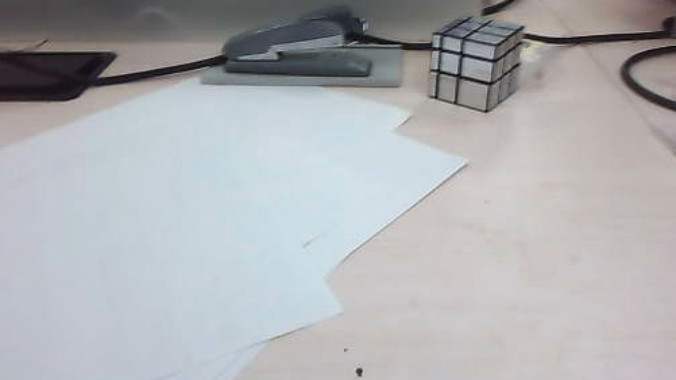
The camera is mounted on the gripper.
Horizontal direction for moving the grey stapler to the small white-green puzzle cube located at (475, 65)? (left/right)
Right
With fingers that open to 120 millimeters, is the grey stapler narrow enough for the gripper to close around it? Write 1 for yes and 0 for no.
1
I need to know whether the small white-green puzzle cube located at (475, 65) is too wide for fingers that open to 36 millimeters. Is it? Write 1 for yes and 0 for no.
1
